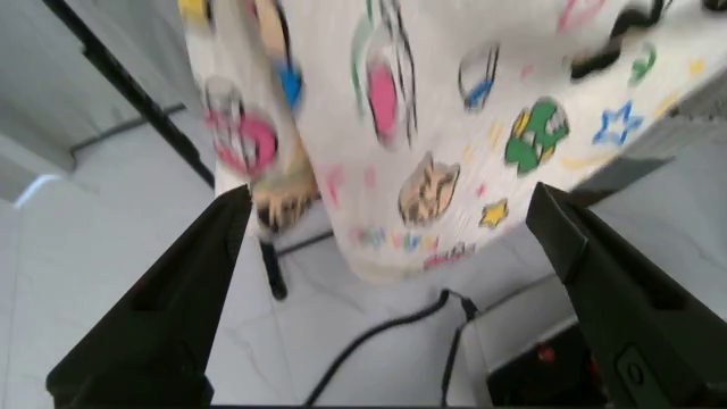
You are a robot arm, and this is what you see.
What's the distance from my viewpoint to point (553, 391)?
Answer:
about 29.0 inches
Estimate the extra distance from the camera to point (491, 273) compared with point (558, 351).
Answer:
about 13.2 inches
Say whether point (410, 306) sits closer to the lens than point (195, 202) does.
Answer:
yes
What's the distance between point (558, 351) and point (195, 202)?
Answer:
about 45.7 inches
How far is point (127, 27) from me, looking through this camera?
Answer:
about 45.5 inches
